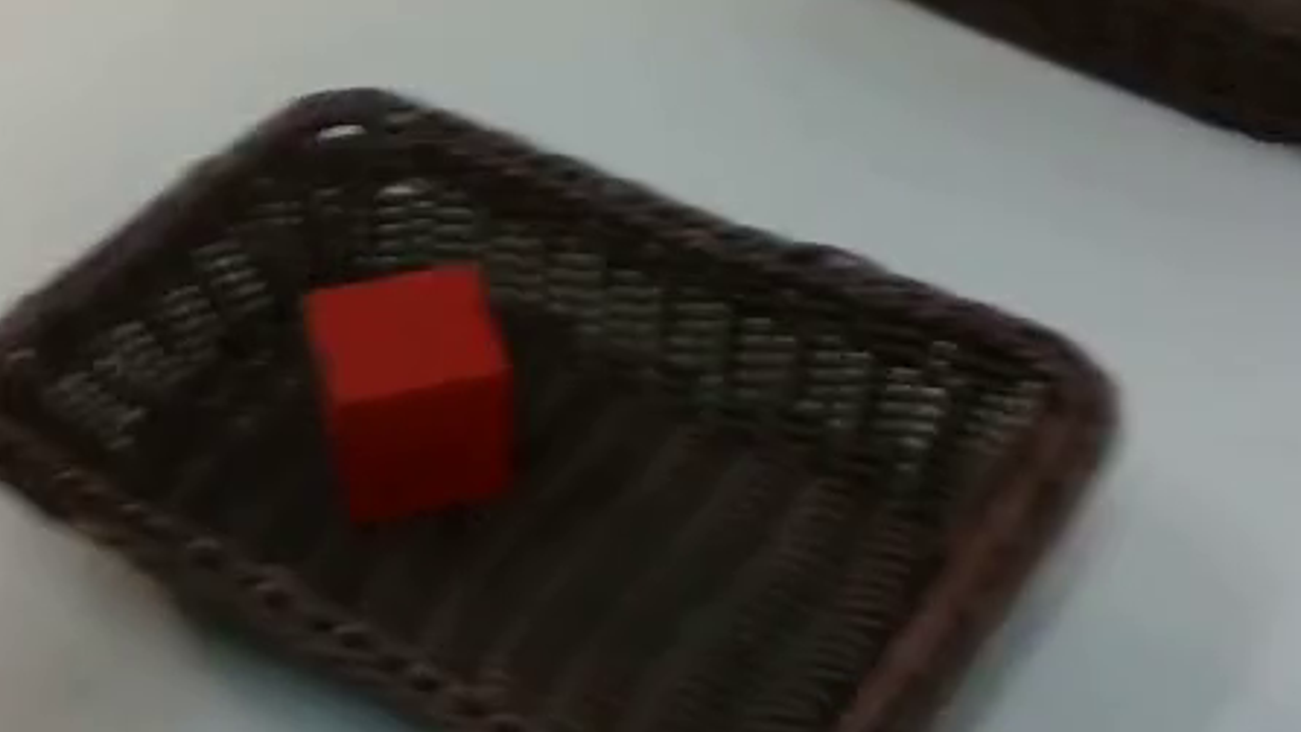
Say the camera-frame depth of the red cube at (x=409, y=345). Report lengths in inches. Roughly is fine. 20
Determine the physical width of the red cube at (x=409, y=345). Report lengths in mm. 52
